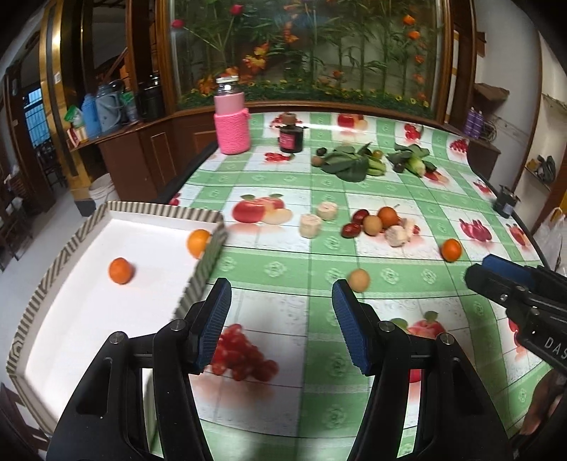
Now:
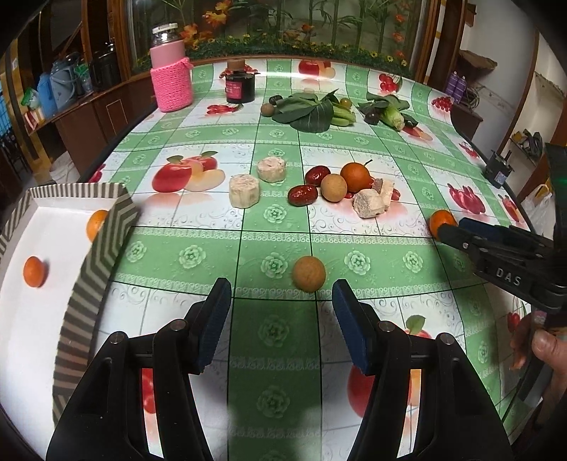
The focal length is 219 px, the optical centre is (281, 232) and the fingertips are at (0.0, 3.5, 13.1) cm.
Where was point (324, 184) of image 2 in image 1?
[365, 223]
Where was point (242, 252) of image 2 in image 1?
[313, 267]
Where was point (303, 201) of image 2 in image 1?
[351, 234]
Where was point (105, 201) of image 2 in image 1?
[200, 223]
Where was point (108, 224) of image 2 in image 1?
[212, 240]
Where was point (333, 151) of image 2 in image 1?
[370, 197]
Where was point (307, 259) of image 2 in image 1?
[357, 272]
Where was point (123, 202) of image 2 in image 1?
[220, 226]
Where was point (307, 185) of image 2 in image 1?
[354, 223]
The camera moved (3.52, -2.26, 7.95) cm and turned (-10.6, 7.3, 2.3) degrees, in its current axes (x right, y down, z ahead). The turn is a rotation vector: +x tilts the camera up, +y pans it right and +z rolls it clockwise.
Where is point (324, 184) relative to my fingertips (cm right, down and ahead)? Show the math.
Match in image 1: (365, 223)
Lens distortion: too large to triangulate
Depth ≈ 19.8 cm
Right of the camera = (x - centre x) × depth / focal length = (324 - 281) × 19.8 / 219 = 3.9 cm
Down from the camera = (y - centre y) × depth / focal length = (184 - 232) × 19.8 / 219 = -4.3 cm
Offset = (right, down, depth) - fingertips = (3.9, -4.3, 19.8) - (0.0, 3.5, 13.1) = (3.9, -7.8, 6.7) cm
Between the fingers? no
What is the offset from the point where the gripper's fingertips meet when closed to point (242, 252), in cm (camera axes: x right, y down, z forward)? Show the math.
Match in image 1: (313, 267)
Lens distortion: small
With the camera's turn undone = (313, 267) rotated by (10.6, -7.3, -2.3) degrees = (285, 225)
Parallax in x = 285 - 242 = 43 px
Pixels from centre = 285 - 281 = 4 px
Depth = (focal length × move right - pixels from centre × move ahead) / parallax = (219 × 3.52 - 4 × 7.95) / 43 = (770.88 - 31.8) / 43 = 739.08 / 43 = 17.2 cm
Right of the camera = (x - centre x) × depth / focal length = (242 - 281) × 17.2 / 219 = -3.1 cm
Down from the camera = (y - centre y) × depth / focal length = (252 - 232) × 17.2 / 219 = 1.6 cm
Offset = (right, down, depth) - fingertips = (-3.1, 1.6, 17.2) - (0.0, 3.5, 13.1) = (-3.1, -1.9, 4.1) cm
Between the fingers? no
